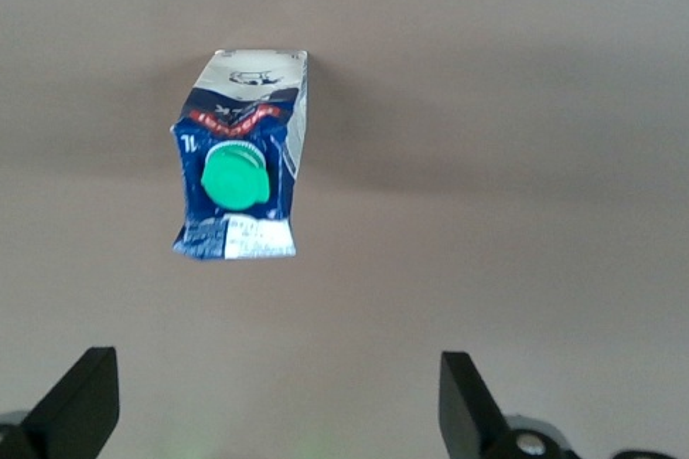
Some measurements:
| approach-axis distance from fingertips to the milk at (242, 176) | 11.5 cm |
